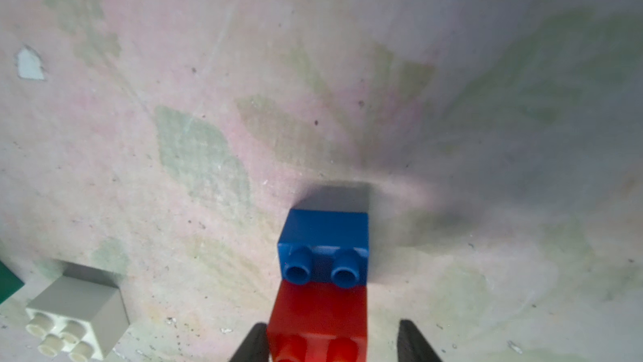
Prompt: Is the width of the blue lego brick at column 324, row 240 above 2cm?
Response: yep

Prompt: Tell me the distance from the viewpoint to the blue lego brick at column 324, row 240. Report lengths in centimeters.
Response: The blue lego brick at column 324, row 240 sits about 9cm away.

